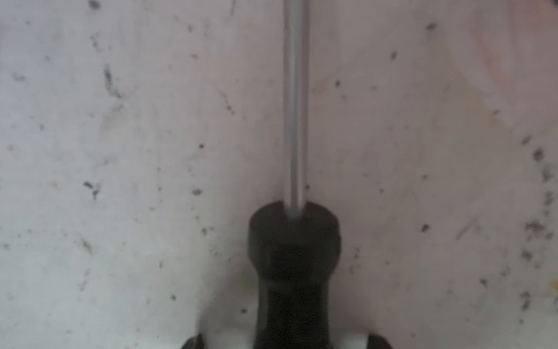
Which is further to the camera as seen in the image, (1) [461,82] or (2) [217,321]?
(2) [217,321]

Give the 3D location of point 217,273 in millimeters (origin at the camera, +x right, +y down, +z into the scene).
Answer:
(-17, 25, 88)

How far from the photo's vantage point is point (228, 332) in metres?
0.10

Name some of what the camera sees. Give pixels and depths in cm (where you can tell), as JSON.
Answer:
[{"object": "table", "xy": [481, 166], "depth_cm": 7.5}, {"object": "screwdriver", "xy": [292, 305]}]

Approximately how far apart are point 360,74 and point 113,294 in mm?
86

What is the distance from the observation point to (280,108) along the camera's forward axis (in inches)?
2.86

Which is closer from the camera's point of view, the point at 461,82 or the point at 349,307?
the point at 461,82

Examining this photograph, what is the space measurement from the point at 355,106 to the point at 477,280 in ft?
0.18

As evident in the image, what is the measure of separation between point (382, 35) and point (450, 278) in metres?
0.06

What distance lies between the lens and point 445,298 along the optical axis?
0.09m

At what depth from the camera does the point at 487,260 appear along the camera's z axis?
0.08 m

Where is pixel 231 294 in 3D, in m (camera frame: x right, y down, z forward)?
(-0.013, 0.031, 0.090)

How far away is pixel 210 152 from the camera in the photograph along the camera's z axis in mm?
77

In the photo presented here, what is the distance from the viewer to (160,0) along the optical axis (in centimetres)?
6.7

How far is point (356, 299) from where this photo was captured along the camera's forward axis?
0.09 meters

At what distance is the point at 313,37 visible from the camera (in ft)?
0.22
